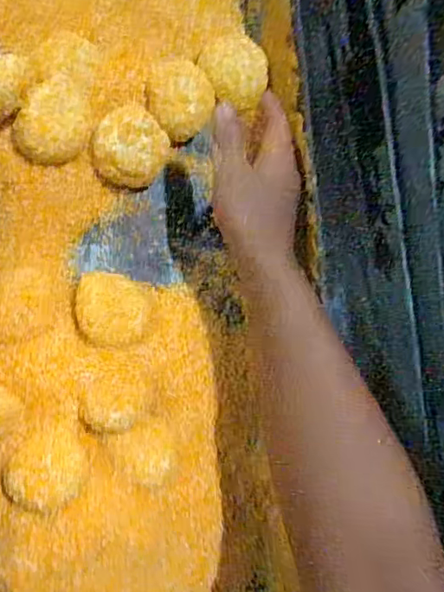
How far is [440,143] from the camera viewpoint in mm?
444

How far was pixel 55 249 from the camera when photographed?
17.16 inches

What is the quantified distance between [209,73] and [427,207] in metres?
0.221

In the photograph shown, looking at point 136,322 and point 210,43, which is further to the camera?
point 210,43

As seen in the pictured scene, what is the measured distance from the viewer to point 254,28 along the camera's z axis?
0.532 m

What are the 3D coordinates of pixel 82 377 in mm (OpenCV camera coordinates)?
(-110, 65, 378)

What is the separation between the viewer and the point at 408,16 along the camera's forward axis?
1.560 feet

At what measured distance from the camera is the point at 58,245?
43.7cm

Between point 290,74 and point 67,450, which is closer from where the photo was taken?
point 67,450

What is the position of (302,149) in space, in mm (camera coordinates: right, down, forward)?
(62, -122, 471)

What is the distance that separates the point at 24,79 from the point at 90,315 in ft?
0.652

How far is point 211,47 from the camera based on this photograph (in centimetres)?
50.0

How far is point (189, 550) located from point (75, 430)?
0.142 metres

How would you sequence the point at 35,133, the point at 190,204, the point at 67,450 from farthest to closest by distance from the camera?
the point at 190,204 > the point at 35,133 > the point at 67,450

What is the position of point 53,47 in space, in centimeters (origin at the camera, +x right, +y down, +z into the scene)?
(-14.9, -21.5, 44.2)

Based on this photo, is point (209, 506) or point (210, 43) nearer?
point (209, 506)

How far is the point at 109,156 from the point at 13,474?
27.6 centimetres

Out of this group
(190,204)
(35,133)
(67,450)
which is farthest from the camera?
(190,204)

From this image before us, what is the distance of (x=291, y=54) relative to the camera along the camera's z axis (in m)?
0.493

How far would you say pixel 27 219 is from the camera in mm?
422

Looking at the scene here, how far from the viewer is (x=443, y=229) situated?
17.43 inches

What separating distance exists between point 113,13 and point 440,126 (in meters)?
0.291

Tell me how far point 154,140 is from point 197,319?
0.159 meters
